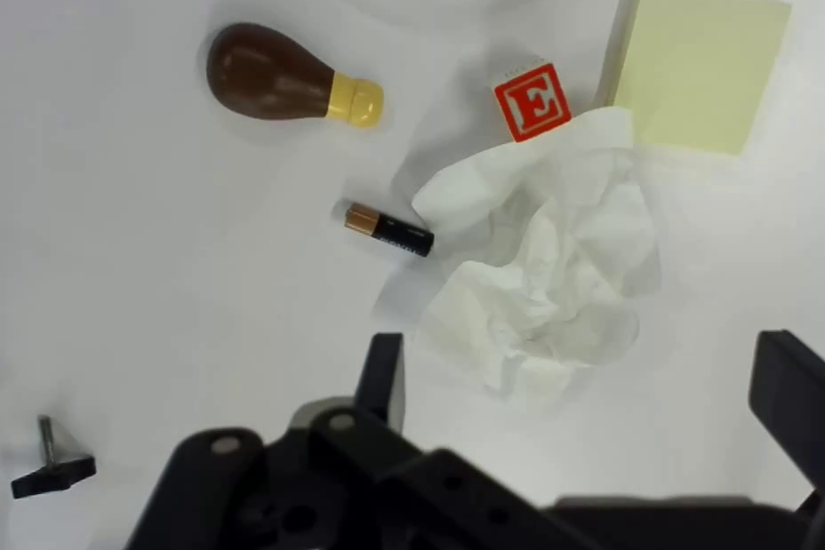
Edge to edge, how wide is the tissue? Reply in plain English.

It measures about 4.9 inches.

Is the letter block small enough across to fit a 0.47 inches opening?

No

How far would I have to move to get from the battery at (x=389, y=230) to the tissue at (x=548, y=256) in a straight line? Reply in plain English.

Roughly 3.5 inches.

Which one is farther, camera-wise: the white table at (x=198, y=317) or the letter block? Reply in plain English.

Looks like the white table.

